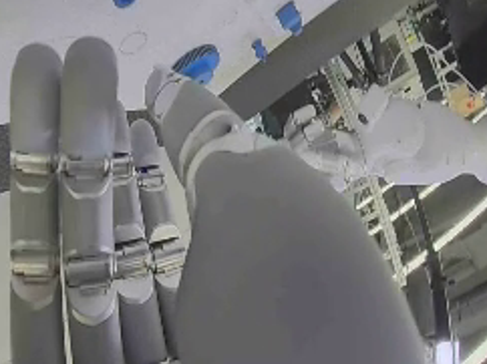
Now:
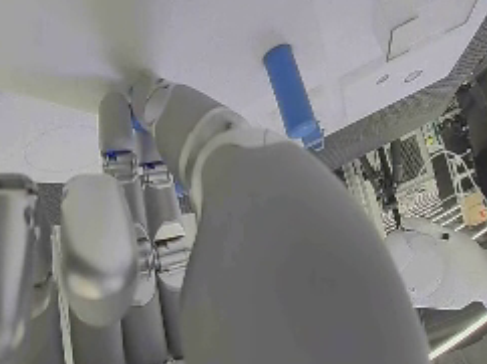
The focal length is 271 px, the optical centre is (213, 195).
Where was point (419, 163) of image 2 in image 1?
[402, 62]
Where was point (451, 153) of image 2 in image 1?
[433, 48]
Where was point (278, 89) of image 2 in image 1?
out of view
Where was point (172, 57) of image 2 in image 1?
out of view
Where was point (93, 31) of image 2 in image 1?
out of view
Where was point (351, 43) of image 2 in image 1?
out of view
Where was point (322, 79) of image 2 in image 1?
out of view
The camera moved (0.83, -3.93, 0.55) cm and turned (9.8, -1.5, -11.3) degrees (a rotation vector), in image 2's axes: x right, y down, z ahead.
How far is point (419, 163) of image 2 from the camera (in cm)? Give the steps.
Match in image 1: (402, 62)
Lens distortion: too large to triangulate
Depth by eye ≈ 214.8 cm
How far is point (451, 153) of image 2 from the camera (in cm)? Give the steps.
Match in image 1: (433, 48)
Lens distortion: too large to triangulate
Depth by eye ≈ 215.3 cm
